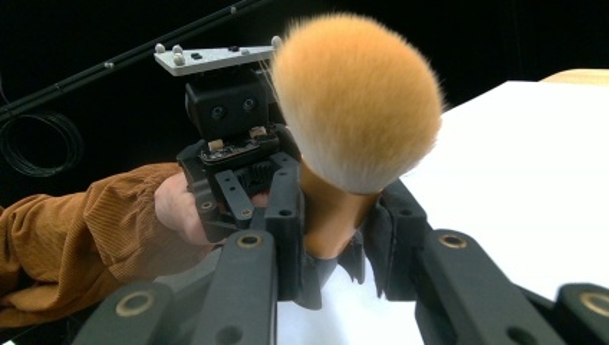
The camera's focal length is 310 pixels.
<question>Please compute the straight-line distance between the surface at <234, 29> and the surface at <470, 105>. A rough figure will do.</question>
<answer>Approx. 832 millimeters.</answer>
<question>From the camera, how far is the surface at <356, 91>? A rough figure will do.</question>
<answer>Approx. 62 millimeters.</answer>
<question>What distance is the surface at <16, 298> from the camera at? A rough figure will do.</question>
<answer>Approx. 316 millimeters.</answer>
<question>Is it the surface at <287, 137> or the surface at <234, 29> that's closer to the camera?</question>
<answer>The surface at <287, 137>.</answer>
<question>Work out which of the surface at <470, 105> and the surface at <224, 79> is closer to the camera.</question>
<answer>The surface at <224, 79>.</answer>
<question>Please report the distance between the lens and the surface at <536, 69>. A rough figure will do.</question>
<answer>Approx. 1177 millimeters.</answer>
